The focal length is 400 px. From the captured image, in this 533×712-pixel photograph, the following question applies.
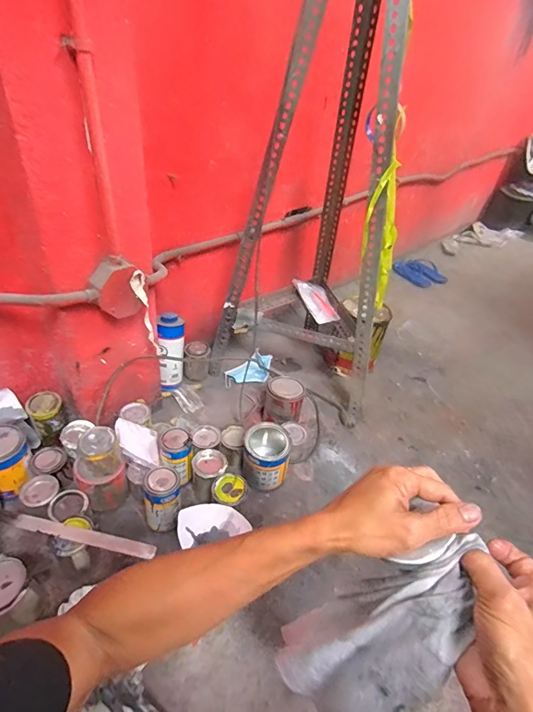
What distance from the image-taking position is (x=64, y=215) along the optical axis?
2.162 ft

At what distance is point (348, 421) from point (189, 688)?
27.14 inches

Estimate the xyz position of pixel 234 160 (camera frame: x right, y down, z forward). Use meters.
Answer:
(-0.079, -0.480, 1.005)

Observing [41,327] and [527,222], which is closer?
[41,327]

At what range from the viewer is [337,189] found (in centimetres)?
110.8

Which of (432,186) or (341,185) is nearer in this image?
(341,185)

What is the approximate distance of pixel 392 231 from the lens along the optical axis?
91.7 cm

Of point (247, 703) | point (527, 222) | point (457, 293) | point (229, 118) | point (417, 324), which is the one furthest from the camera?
point (527, 222)

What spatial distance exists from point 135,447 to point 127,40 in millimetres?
703

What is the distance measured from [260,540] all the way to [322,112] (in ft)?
3.808

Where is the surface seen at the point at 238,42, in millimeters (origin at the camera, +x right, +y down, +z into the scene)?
(-61, -657, 866)

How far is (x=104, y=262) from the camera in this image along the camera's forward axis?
73.2 cm

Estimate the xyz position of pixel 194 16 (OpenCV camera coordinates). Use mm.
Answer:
(-140, -653, 794)

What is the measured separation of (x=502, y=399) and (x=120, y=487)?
1164 mm

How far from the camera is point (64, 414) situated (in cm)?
98.3

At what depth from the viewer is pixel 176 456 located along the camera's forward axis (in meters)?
0.821

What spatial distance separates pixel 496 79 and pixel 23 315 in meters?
2.130

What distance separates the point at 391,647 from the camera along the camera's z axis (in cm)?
33.5

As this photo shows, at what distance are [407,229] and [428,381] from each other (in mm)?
929

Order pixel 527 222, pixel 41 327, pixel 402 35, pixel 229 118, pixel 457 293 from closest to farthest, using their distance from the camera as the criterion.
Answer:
pixel 402 35
pixel 41 327
pixel 229 118
pixel 457 293
pixel 527 222

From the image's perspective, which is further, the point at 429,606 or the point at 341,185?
the point at 341,185

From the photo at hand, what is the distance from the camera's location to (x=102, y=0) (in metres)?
0.565

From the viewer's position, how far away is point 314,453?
3.315 ft
